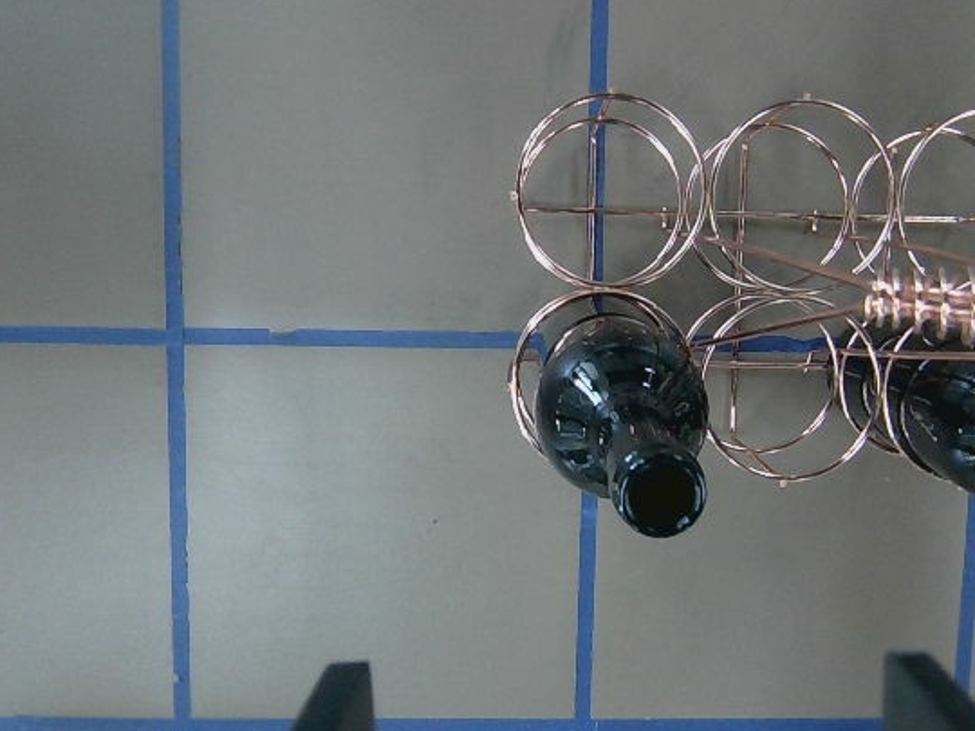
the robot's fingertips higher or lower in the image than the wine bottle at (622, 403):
lower
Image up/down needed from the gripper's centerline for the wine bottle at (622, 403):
up
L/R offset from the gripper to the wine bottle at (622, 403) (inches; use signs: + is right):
0.4
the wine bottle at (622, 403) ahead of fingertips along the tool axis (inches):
6.3
